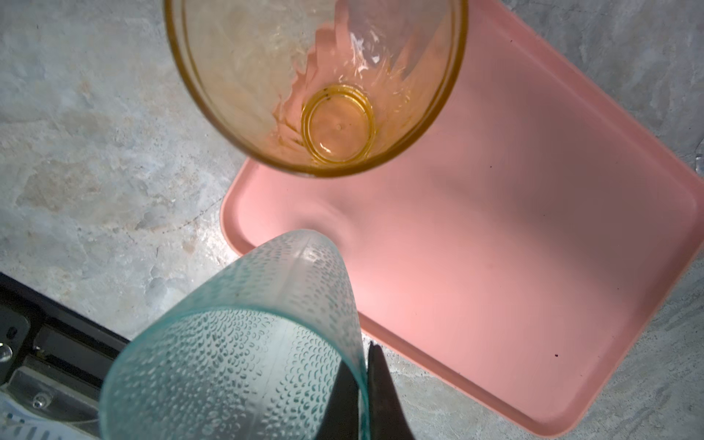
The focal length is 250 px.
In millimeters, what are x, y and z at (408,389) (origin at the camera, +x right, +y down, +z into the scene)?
(45, 156, 239)

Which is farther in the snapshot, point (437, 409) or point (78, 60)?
point (437, 409)

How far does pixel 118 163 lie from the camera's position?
19.9 cm

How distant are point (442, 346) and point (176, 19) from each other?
26.5 centimetres

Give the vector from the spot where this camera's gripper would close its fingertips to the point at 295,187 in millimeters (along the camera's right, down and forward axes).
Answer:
(-54, -74, 114)

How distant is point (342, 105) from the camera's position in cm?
20.3

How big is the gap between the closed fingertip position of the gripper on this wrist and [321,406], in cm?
3.7

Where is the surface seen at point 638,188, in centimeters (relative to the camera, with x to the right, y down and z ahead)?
(25.6, -2.5, 22.8)

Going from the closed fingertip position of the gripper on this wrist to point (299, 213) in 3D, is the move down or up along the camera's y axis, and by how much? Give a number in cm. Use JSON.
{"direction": "up", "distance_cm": 5.2}

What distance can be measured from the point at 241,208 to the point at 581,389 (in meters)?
0.361

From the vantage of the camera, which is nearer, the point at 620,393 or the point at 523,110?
the point at 523,110

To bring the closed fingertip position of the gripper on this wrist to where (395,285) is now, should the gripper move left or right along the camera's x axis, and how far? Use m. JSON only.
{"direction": "right", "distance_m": 0.031}

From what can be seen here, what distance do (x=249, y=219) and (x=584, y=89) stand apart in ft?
0.990

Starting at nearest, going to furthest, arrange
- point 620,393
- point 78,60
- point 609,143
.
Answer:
point 78,60 < point 609,143 < point 620,393

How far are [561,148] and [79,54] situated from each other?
399 millimetres

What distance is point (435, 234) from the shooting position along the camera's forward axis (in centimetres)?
22.0

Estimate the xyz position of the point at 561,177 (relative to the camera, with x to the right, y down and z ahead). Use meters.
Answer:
(0.179, -0.033, 0.222)

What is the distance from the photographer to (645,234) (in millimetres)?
234

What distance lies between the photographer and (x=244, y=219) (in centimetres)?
20.8

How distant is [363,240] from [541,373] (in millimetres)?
216

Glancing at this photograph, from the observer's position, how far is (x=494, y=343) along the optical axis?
236mm

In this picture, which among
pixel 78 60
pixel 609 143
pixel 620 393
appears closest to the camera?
pixel 78 60

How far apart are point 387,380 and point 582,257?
0.254 metres

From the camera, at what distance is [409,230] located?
0.717 ft

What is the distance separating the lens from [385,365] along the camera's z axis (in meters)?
0.080

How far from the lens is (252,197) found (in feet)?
0.678

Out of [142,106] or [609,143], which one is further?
[609,143]
